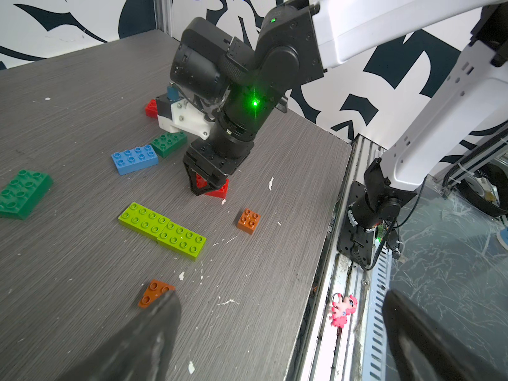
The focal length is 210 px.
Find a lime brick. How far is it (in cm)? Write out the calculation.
Location: (139, 218)
Edges: (124, 211), (162, 229)
Span in pixels = sqrt((162 - 124)**2 + (229 - 211)**2) = 42 px
Real span ~ 6.3 cm
Distance from the camera = focal length * real span / span in pixels = 210 * 6.3 / 42 = 31.5 cm
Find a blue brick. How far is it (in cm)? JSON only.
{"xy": [131, 160], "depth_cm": 37.1}
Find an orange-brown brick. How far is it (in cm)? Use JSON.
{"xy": [250, 218], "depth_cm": 38.6}
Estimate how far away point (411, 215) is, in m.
0.557
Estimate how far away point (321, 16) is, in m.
0.186
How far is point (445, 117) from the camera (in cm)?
26.7
